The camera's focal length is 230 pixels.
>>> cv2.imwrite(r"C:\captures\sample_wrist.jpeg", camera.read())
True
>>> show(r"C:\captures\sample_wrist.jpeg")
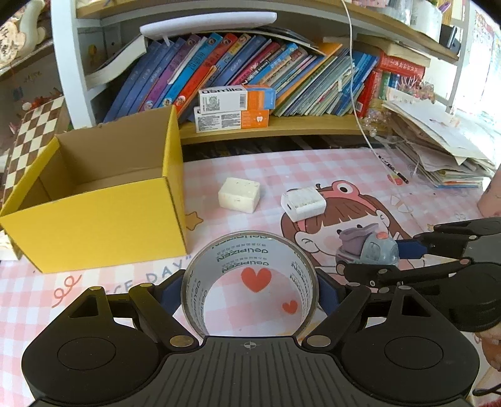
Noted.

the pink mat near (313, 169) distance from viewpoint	41.8 cm.
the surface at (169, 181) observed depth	20.8 cm.
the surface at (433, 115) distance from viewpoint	42.1 cm.
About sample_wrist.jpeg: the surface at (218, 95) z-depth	37.9 cm.
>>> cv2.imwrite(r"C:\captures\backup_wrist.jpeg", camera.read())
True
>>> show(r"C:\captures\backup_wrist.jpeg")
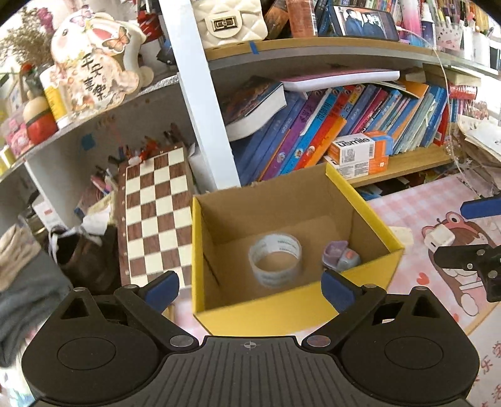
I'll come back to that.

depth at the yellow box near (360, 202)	29.6 cm.
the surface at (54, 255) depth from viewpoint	29.0 cm.
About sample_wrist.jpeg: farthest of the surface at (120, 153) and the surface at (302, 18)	The surface at (302, 18).
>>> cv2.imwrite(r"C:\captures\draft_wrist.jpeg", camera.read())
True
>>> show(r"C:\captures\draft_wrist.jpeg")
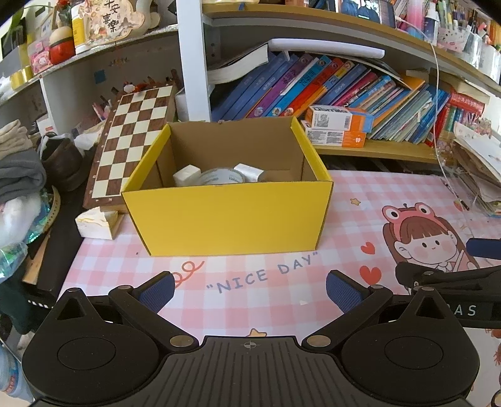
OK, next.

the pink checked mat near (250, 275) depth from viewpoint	29.4 cm.
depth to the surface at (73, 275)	27.9 cm.
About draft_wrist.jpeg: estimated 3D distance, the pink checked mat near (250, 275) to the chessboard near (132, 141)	31.4 cm.
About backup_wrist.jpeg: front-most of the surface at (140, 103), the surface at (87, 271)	The surface at (87, 271).
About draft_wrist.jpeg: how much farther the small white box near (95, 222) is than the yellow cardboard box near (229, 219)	5.2 cm.
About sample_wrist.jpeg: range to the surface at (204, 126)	41.6 cm.
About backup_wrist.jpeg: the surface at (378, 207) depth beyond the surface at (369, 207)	15.9 cm.
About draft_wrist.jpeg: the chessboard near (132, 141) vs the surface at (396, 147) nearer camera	The chessboard near (132, 141).
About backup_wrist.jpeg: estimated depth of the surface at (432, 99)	42.2 cm.
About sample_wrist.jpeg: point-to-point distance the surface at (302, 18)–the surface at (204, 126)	45.9 cm.
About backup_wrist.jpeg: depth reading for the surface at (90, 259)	30.2 cm.
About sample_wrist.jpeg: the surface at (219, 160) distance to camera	42.9 cm.
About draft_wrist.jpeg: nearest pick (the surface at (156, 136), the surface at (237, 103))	The surface at (156, 136).
